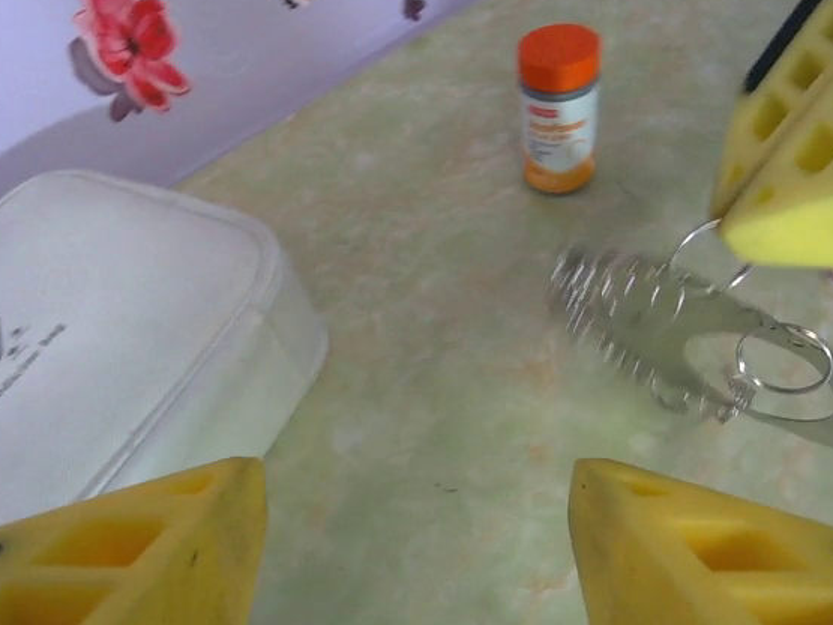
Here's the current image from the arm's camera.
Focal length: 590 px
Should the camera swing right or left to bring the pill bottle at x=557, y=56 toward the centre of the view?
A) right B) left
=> A)
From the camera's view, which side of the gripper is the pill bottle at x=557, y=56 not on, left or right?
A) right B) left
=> B)
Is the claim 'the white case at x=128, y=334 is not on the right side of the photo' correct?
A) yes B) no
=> A)
